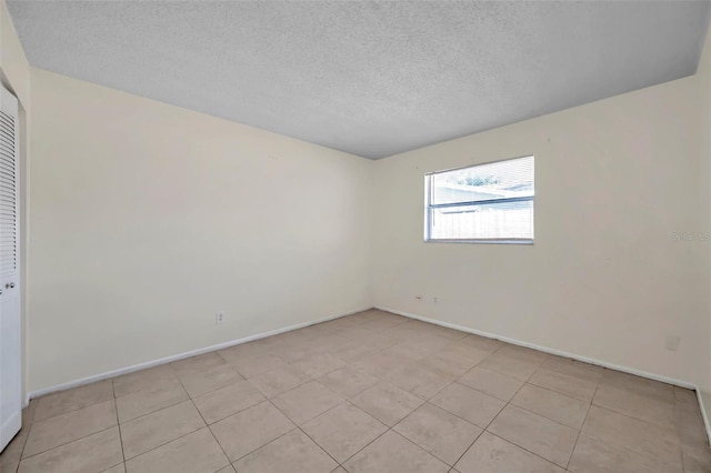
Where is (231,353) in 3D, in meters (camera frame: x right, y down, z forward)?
(-1.32, 1.25, 3.12)

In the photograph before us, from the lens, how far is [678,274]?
2.42m

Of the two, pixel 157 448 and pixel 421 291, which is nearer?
pixel 157 448

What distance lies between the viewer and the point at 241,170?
338 cm

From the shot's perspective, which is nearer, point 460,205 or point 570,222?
point 570,222

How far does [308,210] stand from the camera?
4066 millimetres

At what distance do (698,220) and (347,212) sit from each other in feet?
12.0

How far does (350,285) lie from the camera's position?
468 cm

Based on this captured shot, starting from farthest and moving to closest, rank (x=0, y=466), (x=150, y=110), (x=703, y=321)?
(x=150, y=110) → (x=703, y=321) → (x=0, y=466)

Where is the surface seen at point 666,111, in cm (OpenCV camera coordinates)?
(262, -105, 247)

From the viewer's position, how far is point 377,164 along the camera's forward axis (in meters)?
4.98

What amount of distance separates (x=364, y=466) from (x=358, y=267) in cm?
330

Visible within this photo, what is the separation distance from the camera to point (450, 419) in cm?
202

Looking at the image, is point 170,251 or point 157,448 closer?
point 157,448

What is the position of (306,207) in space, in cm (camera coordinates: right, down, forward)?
(-68, -41, 404)

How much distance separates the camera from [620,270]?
8.77 ft

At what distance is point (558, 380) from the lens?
2529 mm

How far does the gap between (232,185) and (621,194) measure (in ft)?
12.7

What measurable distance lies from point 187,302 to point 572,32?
3848 mm

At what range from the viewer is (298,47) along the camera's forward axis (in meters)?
2.00

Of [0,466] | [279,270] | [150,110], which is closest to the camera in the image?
[0,466]

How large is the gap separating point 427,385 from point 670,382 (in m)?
2.02

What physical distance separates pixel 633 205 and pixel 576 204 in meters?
0.42
